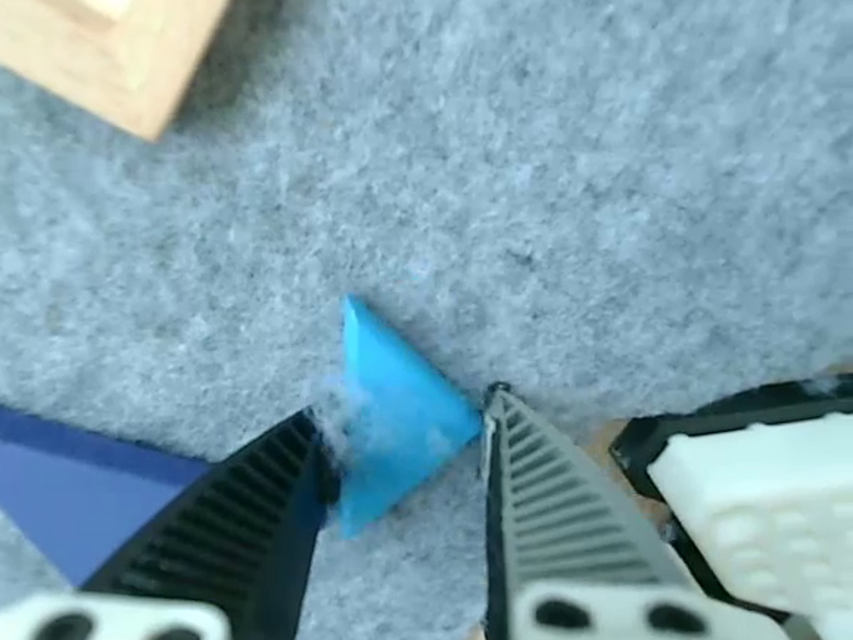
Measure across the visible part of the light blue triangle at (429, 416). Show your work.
Physical size: about 2.3 cm
Opposite edges: (349, 415), (480, 417)
Size in pixels = sqrt((480 - 349)^2 + (417 - 415)^2) = 131 px
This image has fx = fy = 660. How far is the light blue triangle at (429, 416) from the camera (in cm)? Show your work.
Distance = focal length * physical size / size in pixels = 660 * 2.3 / 131 = 11.6 cm
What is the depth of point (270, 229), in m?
0.101
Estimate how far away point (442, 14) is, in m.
0.090
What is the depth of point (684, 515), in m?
0.123
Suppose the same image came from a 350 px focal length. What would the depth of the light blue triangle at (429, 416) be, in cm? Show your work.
Distance = focal length * physical size / size in pixels = 350 * 2.3 / 131 = 6.1 cm
